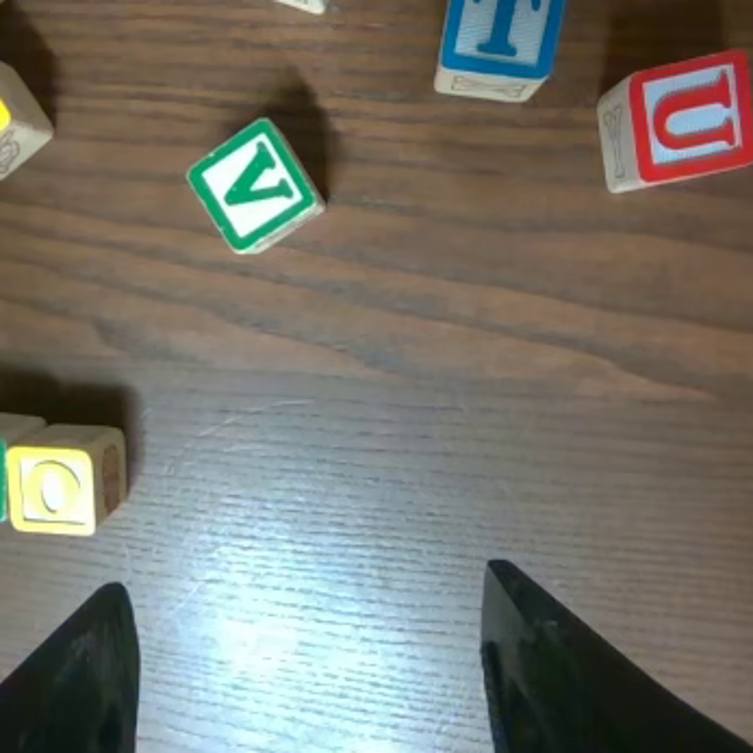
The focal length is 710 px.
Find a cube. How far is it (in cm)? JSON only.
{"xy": [678, 126], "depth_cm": 18.8}
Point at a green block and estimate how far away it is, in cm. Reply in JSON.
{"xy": [248, 181], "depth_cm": 20.8}
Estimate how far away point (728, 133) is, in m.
0.187
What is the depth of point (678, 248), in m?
0.221
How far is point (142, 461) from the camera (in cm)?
26.1
